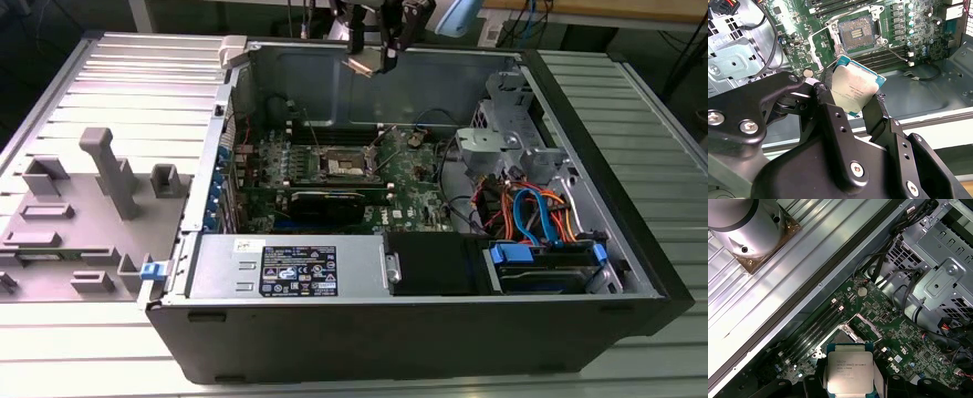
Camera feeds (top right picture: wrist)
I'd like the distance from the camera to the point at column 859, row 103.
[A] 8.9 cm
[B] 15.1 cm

[B] 15.1 cm

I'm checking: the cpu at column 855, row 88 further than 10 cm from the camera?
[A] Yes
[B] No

[A] Yes

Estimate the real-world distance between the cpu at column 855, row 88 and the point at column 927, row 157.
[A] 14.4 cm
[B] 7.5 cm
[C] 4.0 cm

[B] 7.5 cm

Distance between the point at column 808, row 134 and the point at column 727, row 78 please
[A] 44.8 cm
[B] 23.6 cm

[B] 23.6 cm

